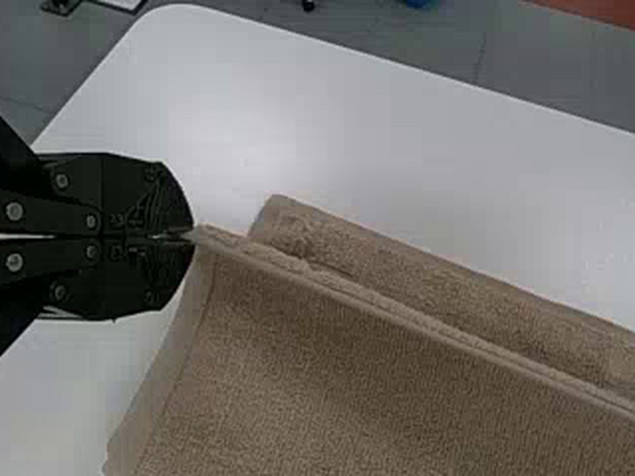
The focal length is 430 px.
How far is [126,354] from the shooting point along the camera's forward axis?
23.5cm

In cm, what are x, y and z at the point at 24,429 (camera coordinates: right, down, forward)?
(-14.4, 9.5, 21.7)

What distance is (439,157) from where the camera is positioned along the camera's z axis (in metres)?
0.300

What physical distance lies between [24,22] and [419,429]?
6.300ft

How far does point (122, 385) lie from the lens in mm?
228

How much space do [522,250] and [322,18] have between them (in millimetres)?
1551

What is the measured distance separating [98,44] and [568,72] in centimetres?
168.2

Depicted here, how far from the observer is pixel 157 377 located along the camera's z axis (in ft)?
0.726

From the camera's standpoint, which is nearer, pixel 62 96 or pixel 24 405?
pixel 24 405

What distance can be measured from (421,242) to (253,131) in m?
0.141

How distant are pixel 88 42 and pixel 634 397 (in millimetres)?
1789

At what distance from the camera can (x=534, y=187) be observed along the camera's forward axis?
29.1 cm

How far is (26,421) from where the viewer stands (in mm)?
219

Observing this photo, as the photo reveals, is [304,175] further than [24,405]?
Yes

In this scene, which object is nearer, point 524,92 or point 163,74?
point 163,74

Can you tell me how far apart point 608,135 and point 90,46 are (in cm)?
166.9

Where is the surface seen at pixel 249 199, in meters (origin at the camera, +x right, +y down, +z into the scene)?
(-0.044, -0.025, 0.280)

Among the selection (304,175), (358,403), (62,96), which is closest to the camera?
(358,403)

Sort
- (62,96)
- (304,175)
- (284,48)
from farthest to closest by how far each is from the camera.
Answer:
(62,96) → (284,48) → (304,175)

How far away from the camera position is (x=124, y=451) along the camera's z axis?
0.209m

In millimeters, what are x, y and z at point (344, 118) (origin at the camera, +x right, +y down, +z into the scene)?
(20, -88, 314)

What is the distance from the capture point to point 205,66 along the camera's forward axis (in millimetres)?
332

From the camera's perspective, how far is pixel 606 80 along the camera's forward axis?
59.49 inches
